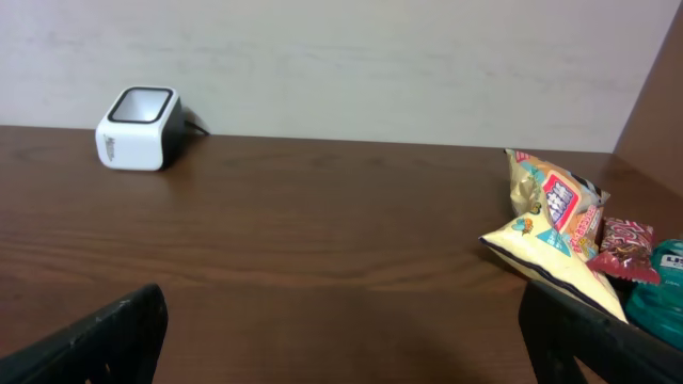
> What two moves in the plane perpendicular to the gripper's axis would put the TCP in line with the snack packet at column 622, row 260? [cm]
26.5 cm right and 12.2 cm down.
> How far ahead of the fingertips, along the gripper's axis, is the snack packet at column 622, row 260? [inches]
About 7.7 in.
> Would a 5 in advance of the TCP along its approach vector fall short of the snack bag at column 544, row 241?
Yes.
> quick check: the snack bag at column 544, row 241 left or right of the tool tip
Right.
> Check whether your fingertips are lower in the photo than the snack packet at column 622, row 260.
Yes.
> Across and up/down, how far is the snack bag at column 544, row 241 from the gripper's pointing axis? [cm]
18.6 cm right and 10.1 cm down.
